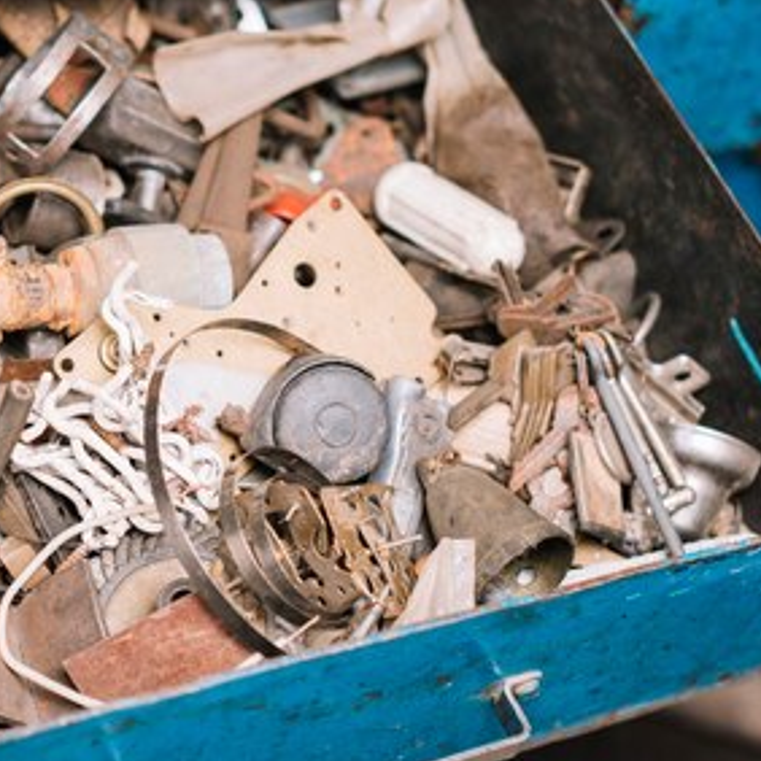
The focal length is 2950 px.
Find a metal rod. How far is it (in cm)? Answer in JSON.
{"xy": [630, 443], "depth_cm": 105.5}
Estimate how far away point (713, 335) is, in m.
1.105
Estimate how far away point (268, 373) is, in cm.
106.7
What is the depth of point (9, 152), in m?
1.113
